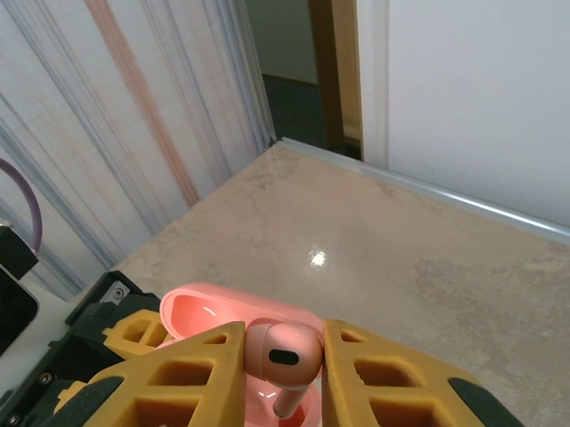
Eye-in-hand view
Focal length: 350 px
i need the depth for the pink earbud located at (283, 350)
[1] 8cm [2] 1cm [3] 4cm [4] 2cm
[1]
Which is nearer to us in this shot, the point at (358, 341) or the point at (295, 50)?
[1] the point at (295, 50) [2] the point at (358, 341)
[2]
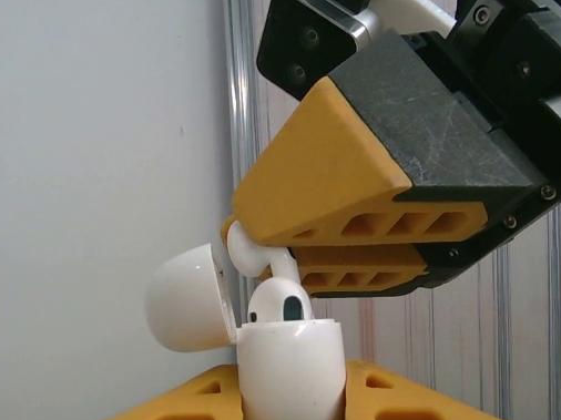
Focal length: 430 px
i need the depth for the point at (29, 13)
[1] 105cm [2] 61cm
[2]
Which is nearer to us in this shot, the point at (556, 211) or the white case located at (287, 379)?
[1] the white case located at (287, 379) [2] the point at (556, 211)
[1]
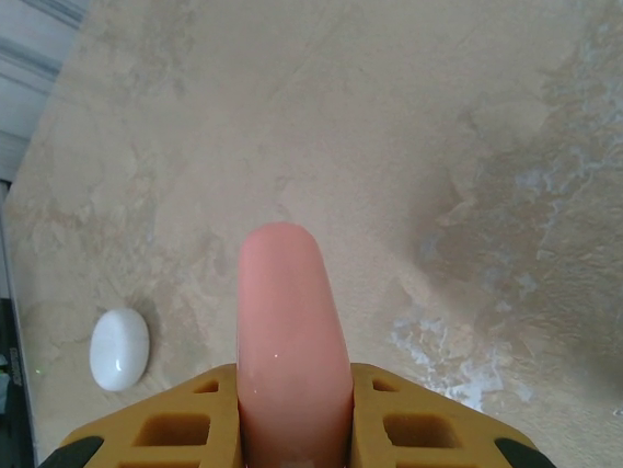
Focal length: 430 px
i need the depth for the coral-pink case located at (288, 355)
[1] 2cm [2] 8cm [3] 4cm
[2]
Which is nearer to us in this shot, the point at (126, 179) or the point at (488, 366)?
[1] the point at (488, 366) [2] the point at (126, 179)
[1]
